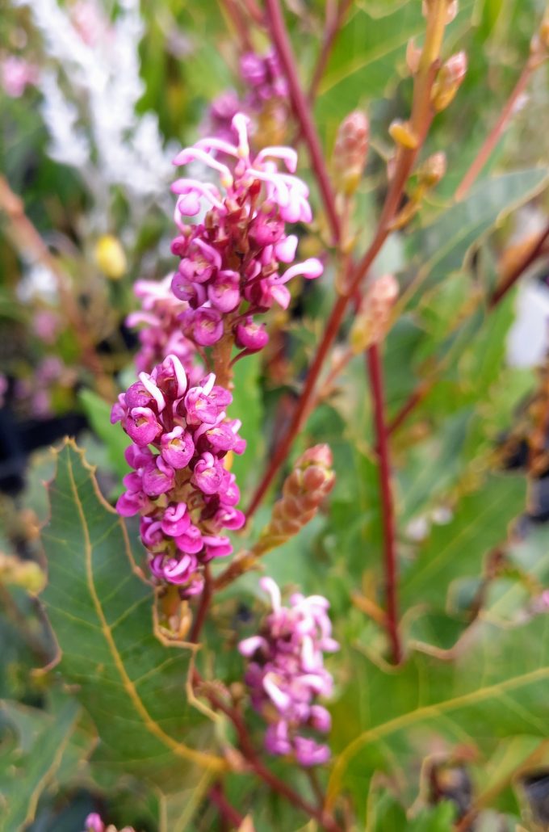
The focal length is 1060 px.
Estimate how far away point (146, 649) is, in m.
0.209
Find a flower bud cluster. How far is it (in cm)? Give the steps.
Location: (238, 238)
Endpoints: (226, 338), (246, 116)
Apparent size = √((246 - 226)² + (338 - 116)²) = 223 px
Real size ≈ 3.8 cm
Depth = focal length × real size / apparent size = 1060 × 3.8 / 223 = 18.1 cm
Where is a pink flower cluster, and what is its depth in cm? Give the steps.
Location: (179, 470)
Endpoints: (169, 355), (190, 594)
Apparent size = √((190 - 169)² + (594 - 355)²) = 240 px
Real size ≈ 4.0 cm
Depth = focal length × real size / apparent size = 1060 × 4.0 / 240 = 17.7 cm
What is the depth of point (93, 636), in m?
0.213
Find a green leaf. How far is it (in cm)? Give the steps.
Location: (117, 638)
Endpoints: (60, 451), (169, 787)
Apparent size = √((169 - 60)² + (787 - 451)²) = 353 px
Real size ≈ 7.1 cm
Depth = focal length × real size / apparent size = 1060 × 7.1 / 353 = 21.3 cm
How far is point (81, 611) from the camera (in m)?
0.211
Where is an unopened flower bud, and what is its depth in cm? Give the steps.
Location: (299, 497)
Endpoints: (262, 553), (328, 447)
Apparent size = √((328 - 262)² + (553 - 447)²) = 125 px
Real size ≈ 2.4 cm
Depth = focal length × real size / apparent size = 1060 × 2.4 / 125 = 20.4 cm
